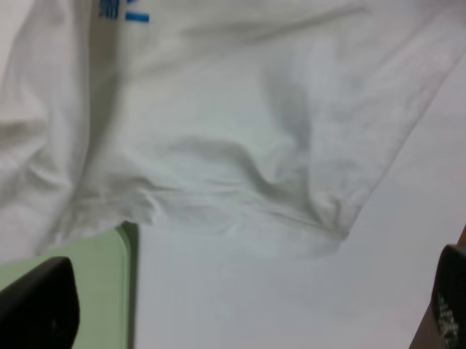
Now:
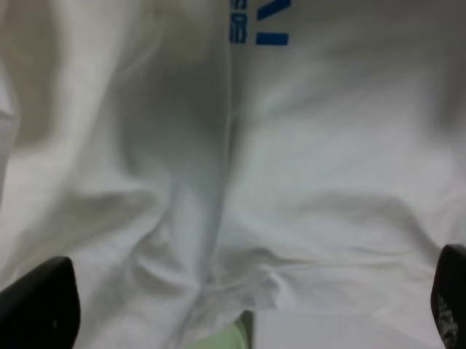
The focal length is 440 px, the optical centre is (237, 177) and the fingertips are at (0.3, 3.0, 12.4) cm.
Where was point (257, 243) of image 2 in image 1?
[138, 173]
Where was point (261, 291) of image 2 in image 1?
[139, 208]
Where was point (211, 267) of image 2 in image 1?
[96, 185]
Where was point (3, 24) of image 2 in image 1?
out of view
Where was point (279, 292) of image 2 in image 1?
[154, 211]
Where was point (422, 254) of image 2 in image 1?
[254, 185]
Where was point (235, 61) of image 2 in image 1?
[110, 31]
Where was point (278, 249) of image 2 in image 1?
[154, 178]
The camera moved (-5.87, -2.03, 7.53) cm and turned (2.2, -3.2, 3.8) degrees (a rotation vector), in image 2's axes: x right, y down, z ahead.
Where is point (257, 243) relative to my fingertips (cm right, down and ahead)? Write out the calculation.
Same point in image 1: (138, 173)
Lens distortion: small
With the camera's turn undone = (138, 173) rotated by (-2.2, 3.2, -3.8) degrees = (164, 196)
Parallax in x = 164 - 257 = -93 px
Pixels from centre = 164 - 237 = -73 px
Depth = (focal length * move right - pixels from centre * move ahead) / parallax = (440 * (-5.87) - (-73) * 7.53) / (-93) = (-2582.8 - (-549.69)) / (-93) = -2033.11 / (-93) = 21.9 cm
Right of the camera = (x - centre x) * depth / focal length = (257 - 237) * 21.9 / 440 = 1.0 cm
Down from the camera = (y - centre y) * depth / focal length = (243 - 177) * 21.9 / 440 = 3.3 cm
From the fingertips = (right, down, depth) - fingertips = (1.0, 3.3, 21.9) - (0.3, 3.0, 12.4) = (0.7, 0.3, 9.5) cm
Is that point where the fingertips would close? no
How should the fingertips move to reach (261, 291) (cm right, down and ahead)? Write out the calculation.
Same point in image 1: (139, 208)
Lens distortion: small
With the camera's turn undone = (139, 208) rotated by (-2.2, 3.2, -3.8) degrees = (167, 230)
Parallax in x = 167 - 261 = -94 px
Pixels from centre = 167 - 237 = -70 px
Depth = (focal length * move right - pixels from centre * move ahead) / parallax = (440 * (-5.87) - (-70) * 7.53) / (-94) = (-2582.8 - (-527.1)) / (-94) = -2055.7 / (-94) = 21.9 cm
Right of the camera = (x - centre x) * depth / focal length = (261 - 237) * 21.9 / 440 = 1.2 cm
Down from the camera = (y - centre y) * depth / focal length = (291 - 177) * 21.9 / 440 = 5.7 cm
From the fingertips = (right, down, depth) - fingertips = (1.2, 5.7, 21.9) - (0.3, 3.0, 12.4) = (0.9, 2.7, 9.5) cm
Is that point where the fingertips would close? no
